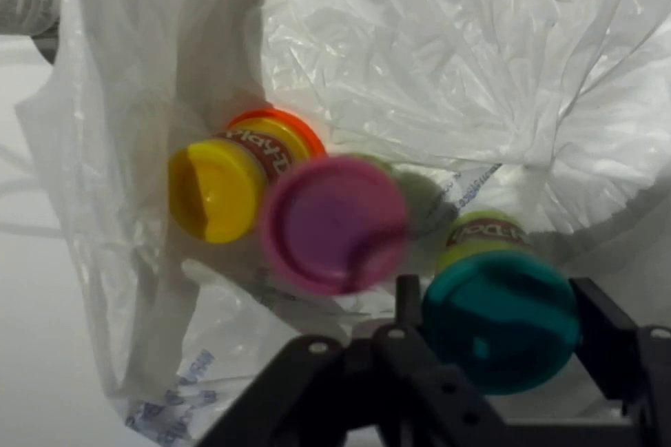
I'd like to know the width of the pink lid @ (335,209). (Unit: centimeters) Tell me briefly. The estimated width of the pink lid @ (335,209) is 4.8 cm.
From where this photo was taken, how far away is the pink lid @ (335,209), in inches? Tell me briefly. The pink lid @ (335,209) lies at roughly 6.5 in from the camera.
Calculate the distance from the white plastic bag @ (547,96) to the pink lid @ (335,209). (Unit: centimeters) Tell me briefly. The Euclidean distance from the white plastic bag @ (547,96) to the pink lid @ (335,209) measures 9.5 cm.
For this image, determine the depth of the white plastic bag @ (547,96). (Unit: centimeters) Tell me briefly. The distance between the lens and the white plastic bag @ (547,96) is 19.5 cm.
